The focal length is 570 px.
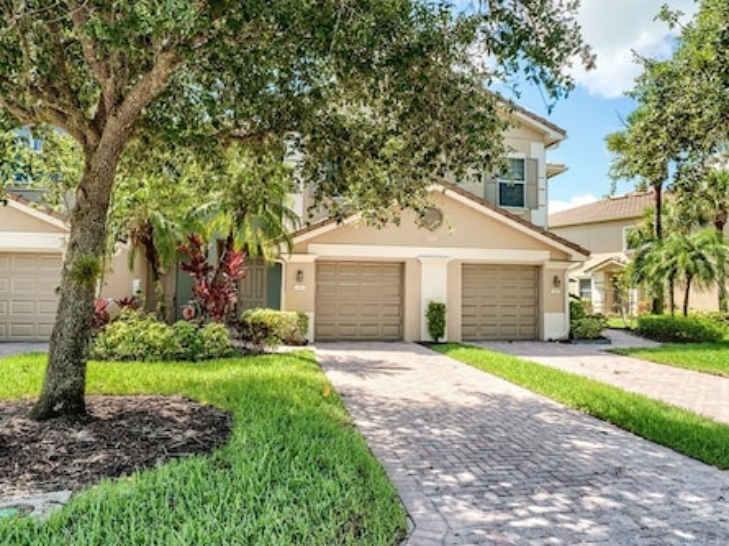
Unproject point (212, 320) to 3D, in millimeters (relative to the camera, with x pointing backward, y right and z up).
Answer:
(-13959, -3710, -1157)

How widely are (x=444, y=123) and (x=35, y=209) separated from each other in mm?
12942

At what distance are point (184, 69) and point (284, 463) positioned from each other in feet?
17.6

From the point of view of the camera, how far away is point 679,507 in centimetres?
460

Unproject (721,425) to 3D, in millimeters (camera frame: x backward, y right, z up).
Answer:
(-7207, 4547, -1939)

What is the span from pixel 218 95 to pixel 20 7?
354 cm

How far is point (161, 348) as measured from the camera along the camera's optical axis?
11783 millimetres

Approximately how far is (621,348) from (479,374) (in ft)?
24.1

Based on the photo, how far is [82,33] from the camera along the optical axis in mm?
5270

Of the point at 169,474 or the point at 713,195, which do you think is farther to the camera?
the point at 713,195

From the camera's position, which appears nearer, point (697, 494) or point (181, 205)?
point (697, 494)

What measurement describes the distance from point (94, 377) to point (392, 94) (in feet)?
21.2

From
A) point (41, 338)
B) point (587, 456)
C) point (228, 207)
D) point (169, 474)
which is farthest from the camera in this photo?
point (41, 338)

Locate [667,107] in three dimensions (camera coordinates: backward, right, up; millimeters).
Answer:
(-9066, 4838, 2641)

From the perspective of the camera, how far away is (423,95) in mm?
6383

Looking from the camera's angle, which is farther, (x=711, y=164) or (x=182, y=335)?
(x=182, y=335)

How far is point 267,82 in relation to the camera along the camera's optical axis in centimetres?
764

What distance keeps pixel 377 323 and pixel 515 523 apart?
13.0 m

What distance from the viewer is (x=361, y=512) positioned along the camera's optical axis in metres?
4.04

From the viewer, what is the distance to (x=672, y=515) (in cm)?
443

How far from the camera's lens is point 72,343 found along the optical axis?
638cm

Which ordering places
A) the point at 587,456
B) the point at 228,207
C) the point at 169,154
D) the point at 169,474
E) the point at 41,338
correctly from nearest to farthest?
the point at 169,474 < the point at 587,456 < the point at 169,154 < the point at 228,207 < the point at 41,338

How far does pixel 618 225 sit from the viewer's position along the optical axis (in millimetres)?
33011
